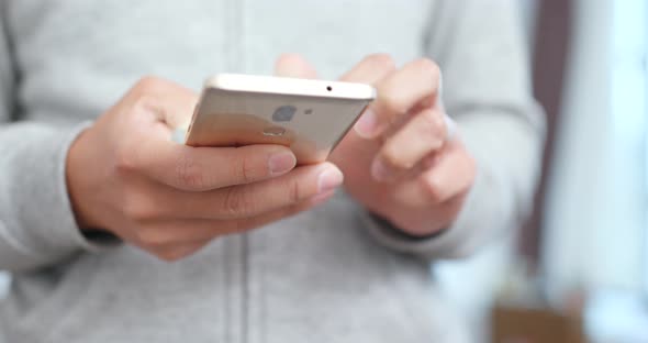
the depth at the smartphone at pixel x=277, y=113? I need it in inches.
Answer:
14.8 in
